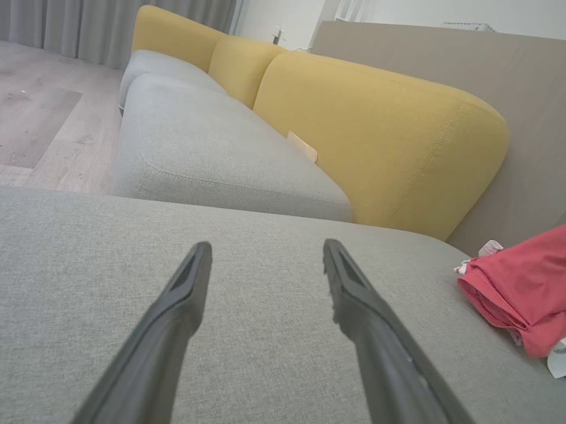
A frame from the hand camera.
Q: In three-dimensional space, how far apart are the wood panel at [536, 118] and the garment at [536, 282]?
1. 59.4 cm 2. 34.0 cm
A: 1
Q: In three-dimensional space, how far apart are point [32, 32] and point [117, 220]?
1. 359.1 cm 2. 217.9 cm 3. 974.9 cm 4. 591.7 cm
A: 1
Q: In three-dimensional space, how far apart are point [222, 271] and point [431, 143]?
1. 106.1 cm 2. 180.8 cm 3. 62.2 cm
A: 3
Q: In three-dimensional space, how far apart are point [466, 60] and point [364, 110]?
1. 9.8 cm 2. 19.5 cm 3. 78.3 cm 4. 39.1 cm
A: 4
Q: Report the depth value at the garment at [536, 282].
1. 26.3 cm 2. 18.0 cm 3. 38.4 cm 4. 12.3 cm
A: 3
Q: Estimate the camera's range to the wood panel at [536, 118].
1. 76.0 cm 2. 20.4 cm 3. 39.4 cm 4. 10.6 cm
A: 1
